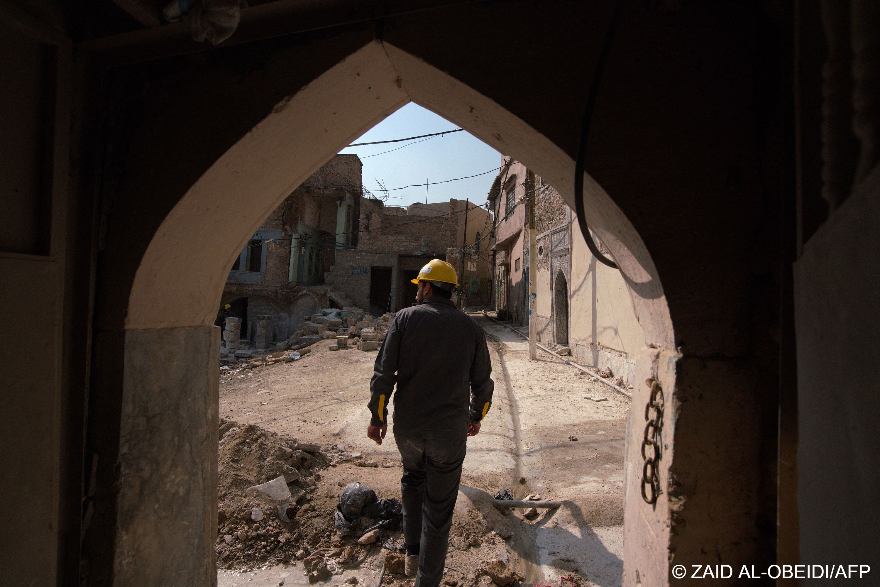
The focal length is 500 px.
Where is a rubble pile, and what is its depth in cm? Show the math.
Position in the image: (286, 515)
Opposite edges: (219, 443), (344, 568)
Size in pixels = √((344 − 219)² + (568 − 443)²) = 177 px
Real size ≈ 96.7 cm
Distance = focal length × real size / size in pixels = 500 × 96.7 / 177 = 273.2 cm
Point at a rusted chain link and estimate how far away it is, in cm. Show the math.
Position in the image: (653, 443)
Opposite edges: (650, 503), (655, 380)
Size in pixels = √((655 − 650)² + (503 − 380)²) = 123 px
Real size ≈ 43.3 cm
Distance = focal length × real size / size in pixels = 500 × 43.3 / 123 = 176.0 cm
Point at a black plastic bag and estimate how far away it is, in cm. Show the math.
Position in the image: (352, 507)
Opposite edges: (340, 532), (363, 484)
Size in pixels = √((363 − 340)² + (532 − 484)²) = 53 px
Real size ≈ 29.2 cm
Distance = focal length × real size / size in pixels = 500 × 29.2 / 53 = 275.5 cm
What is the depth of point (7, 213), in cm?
182.4
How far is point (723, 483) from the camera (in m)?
1.681
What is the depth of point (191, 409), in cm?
214.9
